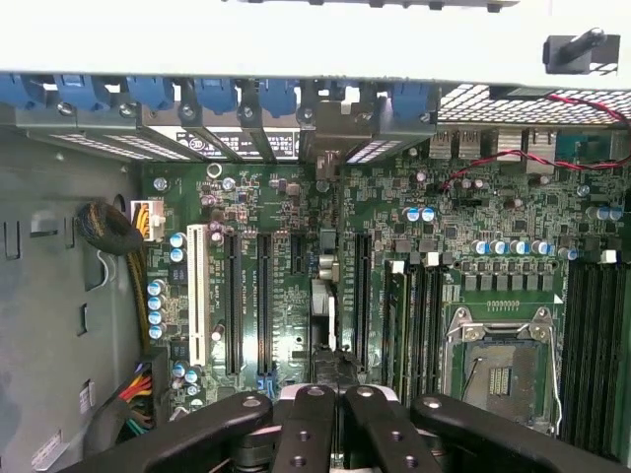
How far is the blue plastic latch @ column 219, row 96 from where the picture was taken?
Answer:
4.7 inches.
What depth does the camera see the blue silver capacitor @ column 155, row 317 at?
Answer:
9.3 inches.
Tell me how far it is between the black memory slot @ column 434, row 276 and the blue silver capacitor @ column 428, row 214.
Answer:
1.6 inches.
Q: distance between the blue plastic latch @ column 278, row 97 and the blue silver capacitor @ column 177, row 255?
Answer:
5.7 inches.
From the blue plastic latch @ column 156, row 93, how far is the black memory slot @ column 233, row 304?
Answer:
6.0 inches.
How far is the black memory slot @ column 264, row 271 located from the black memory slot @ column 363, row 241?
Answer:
2.5 inches.
